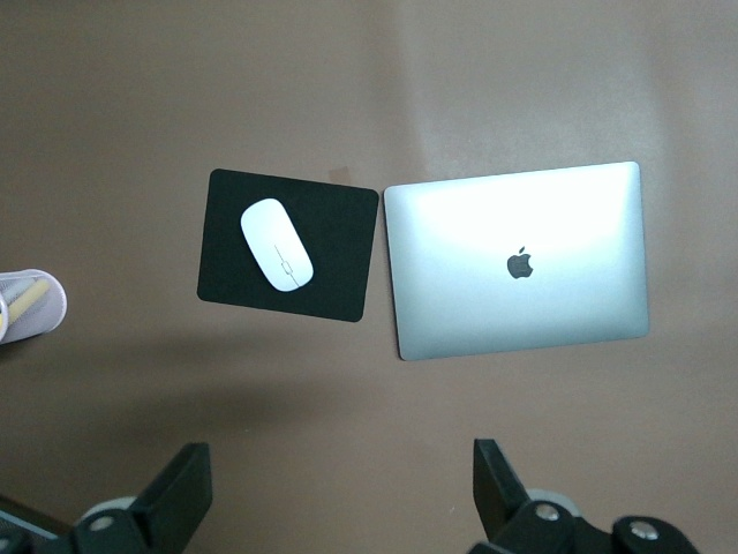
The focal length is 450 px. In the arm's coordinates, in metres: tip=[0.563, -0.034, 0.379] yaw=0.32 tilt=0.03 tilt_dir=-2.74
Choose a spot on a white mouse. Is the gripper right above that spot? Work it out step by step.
White mouse: at (268, 227)
Going straight down, the gripper lands at: (374, 304)
Error right in the picture ≈ -0.122 m
Error up in the picture ≈ 0.094 m
Picture right, in the arm's axes = (cos(yaw), sin(yaw)) = (cos(0.32), sin(0.32)) = (0.949, 0.315)
Picture up, in the arm's axes = (-sin(yaw), cos(yaw)) = (-0.315, 0.949)
Move = error right * picture right + error up * picture up = -0.122 * (0.949, 0.315) + 0.094 * (-0.315, 0.949) = (-0.145, 0.051) m
Goal = tip + move = (0.563, -0.034) + (-0.145, 0.051) = (0.418, 0.017) m
Distance to move = sqrt((-0.145)^2 + 0.051^2) = 0.154 m
Lined up (within 0.02 m)? 0.154 >= 0.02, so no
